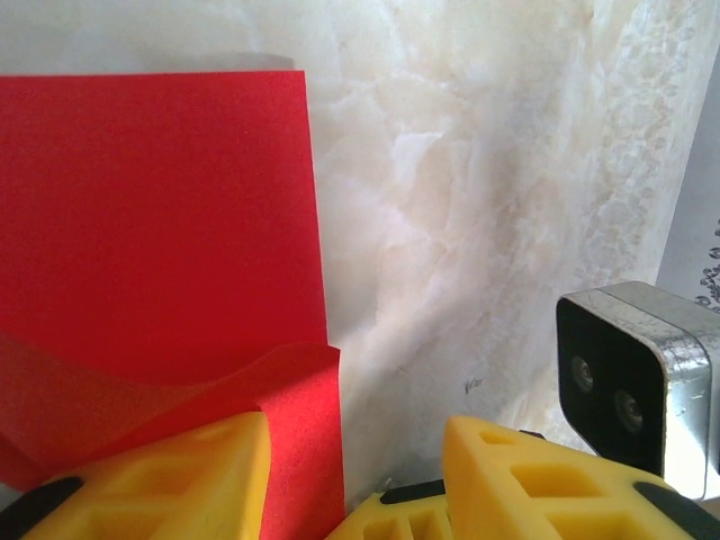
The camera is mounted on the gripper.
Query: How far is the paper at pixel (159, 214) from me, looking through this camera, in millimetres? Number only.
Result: 67
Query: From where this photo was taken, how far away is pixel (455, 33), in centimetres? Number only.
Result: 11.4
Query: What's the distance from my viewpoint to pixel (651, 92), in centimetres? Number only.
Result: 28.3
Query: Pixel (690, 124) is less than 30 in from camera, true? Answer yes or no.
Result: Yes.
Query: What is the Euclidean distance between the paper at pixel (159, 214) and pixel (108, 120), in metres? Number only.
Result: 0.014
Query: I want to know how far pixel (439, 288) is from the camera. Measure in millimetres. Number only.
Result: 140
